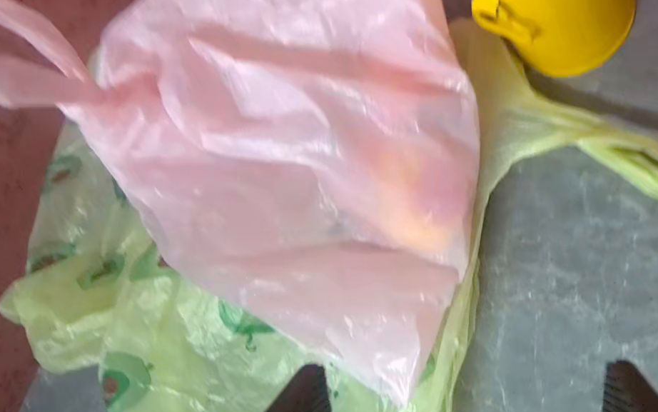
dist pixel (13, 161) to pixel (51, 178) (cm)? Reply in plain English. Just about 6.7 centimeters.
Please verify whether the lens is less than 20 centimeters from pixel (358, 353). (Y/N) N
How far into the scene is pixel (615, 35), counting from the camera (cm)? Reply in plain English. Close to 27.3 centimeters.
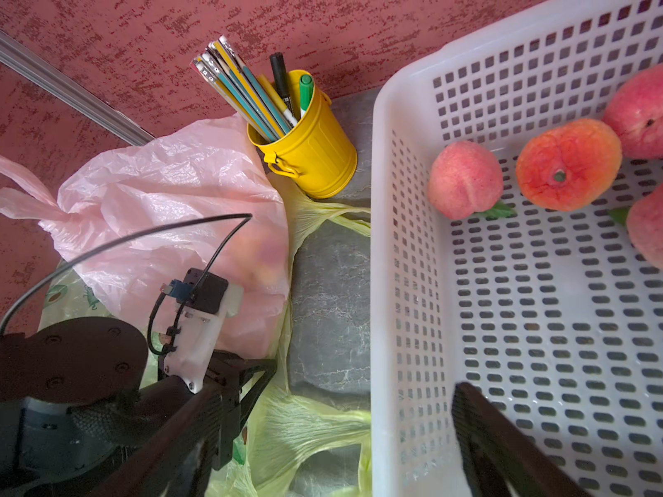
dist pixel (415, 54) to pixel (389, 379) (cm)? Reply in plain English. Just about 38.5 centimeters.
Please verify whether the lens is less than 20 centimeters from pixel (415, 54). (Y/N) N
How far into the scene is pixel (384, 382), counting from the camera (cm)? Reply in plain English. Close to 17.6 centimeters.
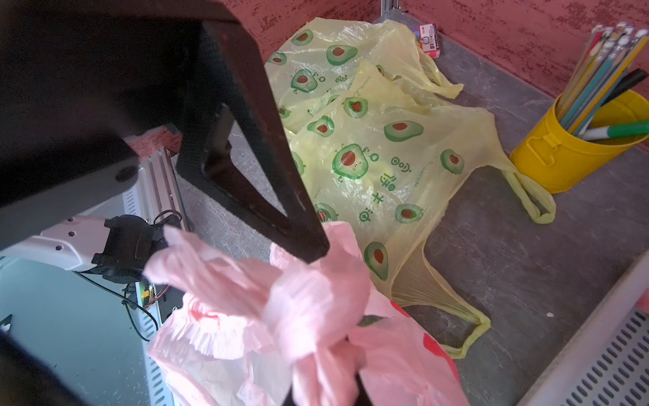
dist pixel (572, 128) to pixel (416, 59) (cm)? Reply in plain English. Just about 25.0 centimeters.
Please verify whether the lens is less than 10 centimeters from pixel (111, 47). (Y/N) Y
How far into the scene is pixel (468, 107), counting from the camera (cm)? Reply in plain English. Close to 41.3 centimeters.
